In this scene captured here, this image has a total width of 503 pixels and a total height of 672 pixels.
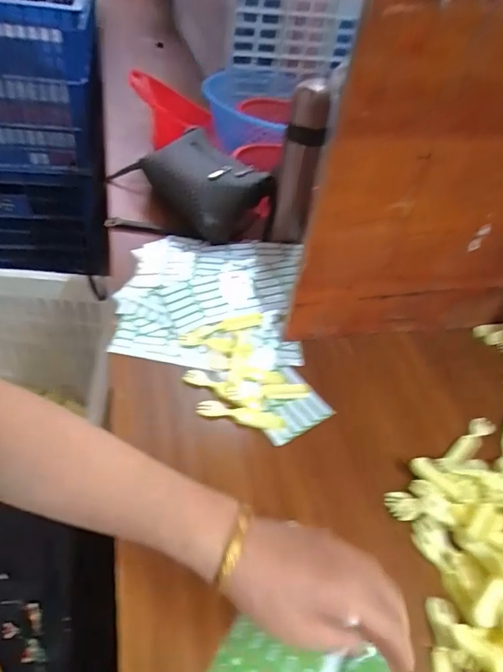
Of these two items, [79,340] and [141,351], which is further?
[79,340]

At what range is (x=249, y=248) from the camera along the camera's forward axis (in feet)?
2.485

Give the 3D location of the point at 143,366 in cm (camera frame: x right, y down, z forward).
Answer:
(-14.1, 4.0, 57.0)

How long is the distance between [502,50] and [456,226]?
0.646ft

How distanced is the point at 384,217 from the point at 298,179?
23.4 centimetres

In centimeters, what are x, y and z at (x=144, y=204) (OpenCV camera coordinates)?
(-21.4, -25.7, 89.6)

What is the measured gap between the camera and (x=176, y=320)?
0.624 m

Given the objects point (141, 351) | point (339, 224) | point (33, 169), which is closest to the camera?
point (339, 224)

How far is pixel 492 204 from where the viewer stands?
0.578m

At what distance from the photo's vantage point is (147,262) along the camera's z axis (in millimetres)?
721

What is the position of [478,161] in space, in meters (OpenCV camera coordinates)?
(0.251, -0.192, 0.527)

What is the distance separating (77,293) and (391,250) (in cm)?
71.2

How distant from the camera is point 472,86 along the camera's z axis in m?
0.455

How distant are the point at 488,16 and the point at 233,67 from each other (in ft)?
3.068

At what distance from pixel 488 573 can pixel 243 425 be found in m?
0.288

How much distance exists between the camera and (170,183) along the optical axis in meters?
0.834

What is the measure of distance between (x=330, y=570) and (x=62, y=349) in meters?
0.945

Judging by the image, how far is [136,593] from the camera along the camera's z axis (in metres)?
0.379

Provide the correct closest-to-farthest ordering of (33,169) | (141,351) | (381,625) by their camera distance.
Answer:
(381,625) < (141,351) < (33,169)

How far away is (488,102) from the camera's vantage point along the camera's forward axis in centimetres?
47.6

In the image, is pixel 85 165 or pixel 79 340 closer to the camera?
pixel 79 340

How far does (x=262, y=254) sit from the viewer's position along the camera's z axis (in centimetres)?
74.9

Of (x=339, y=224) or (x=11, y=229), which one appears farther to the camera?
(x=11, y=229)
